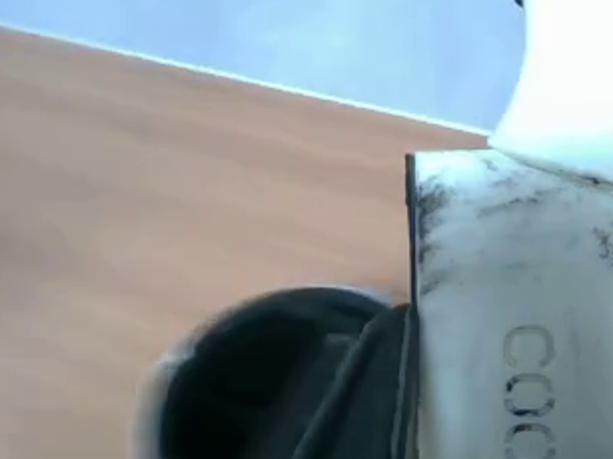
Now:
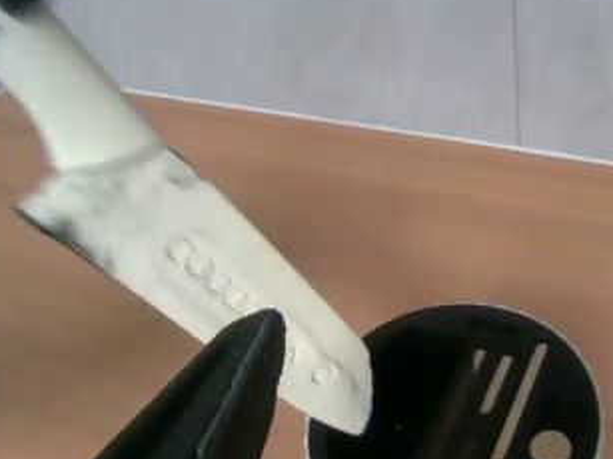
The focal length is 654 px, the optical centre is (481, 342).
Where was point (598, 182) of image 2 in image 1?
hidden
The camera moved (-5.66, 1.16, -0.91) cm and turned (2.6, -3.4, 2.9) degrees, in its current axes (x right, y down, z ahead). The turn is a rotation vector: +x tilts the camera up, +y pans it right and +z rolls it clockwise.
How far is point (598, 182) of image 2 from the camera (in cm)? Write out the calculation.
Same point in image 1: hidden, so can't triangulate
Estimated depth ≈ 74.0 cm
